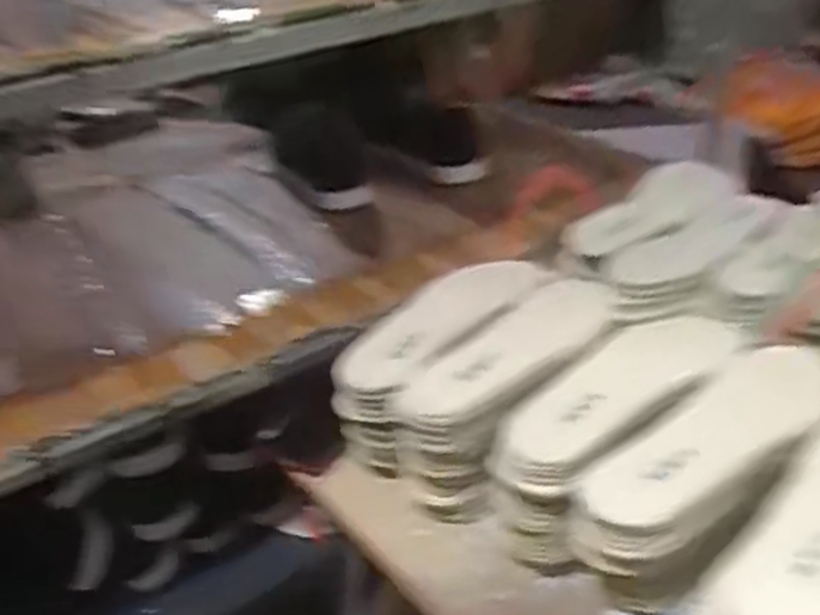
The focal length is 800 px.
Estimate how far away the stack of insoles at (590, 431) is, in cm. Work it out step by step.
Opposite edges: (707, 317), (515, 558)
Real span ≈ 24.5 cm
Apparent span = √((707 - 515)² + (558 - 317)²) = 308 px
Distance = focal length × real span / apparent span = 800 × 24.5 / 308 = 63.6 cm
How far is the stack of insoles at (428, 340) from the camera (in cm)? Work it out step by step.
Opposite edges: (530, 261), (368, 466)
Real span ≈ 24.3 cm
Apparent span = √((530 - 368)² + (466 - 261)²) = 261 px
Distance = focal length × real span / apparent span = 800 × 24.3 / 261 = 74.5 cm
